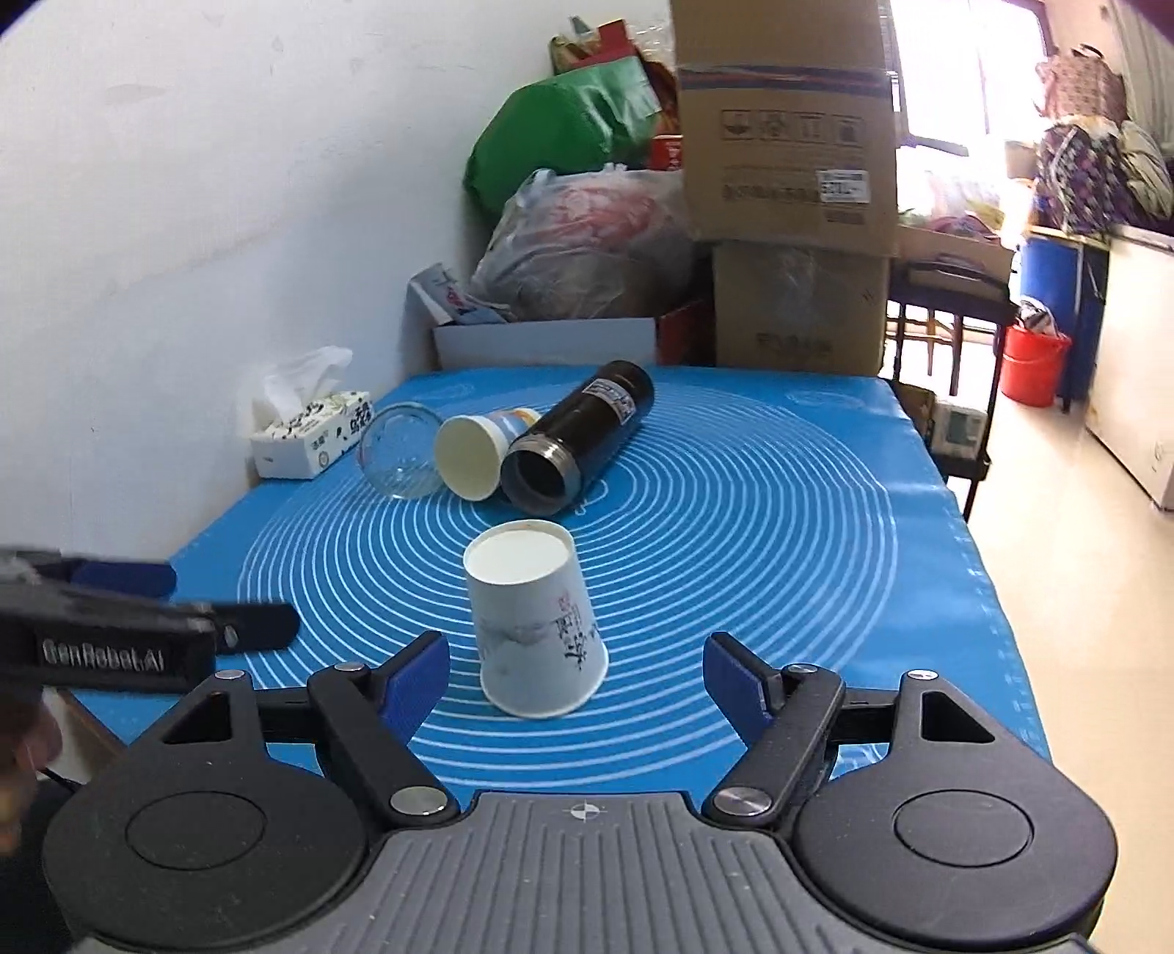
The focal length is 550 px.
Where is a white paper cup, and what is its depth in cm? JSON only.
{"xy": [534, 622], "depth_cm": 24.2}
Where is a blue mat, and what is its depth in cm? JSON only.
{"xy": [771, 514], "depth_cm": 40.0}
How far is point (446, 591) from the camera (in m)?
0.361
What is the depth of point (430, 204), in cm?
80.7
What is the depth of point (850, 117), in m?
0.449
